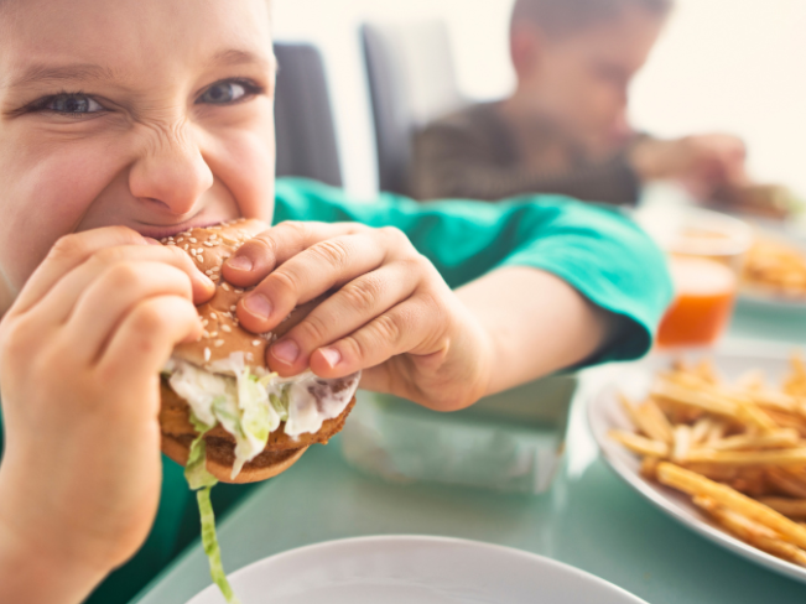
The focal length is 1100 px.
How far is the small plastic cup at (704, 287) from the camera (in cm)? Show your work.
Edges: (717, 213), (678, 347)
Physical size ≈ 7.5 cm
Size in the image = √((717 − 678)² + (347 − 213)²) = 140 px
Distance from the camera = focal length × physical size / size in the image = 1100 × 7.5 / 140 = 58.9 cm
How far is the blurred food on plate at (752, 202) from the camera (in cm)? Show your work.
Edges: (717, 188), (804, 207)
Physical size ≈ 7.8 cm
Size in the image = √((804 − 717)² + (207 − 188)²) = 89 px
Distance from the camera = focal length × physical size / size in the image = 1100 × 7.8 / 89 = 96.4 cm
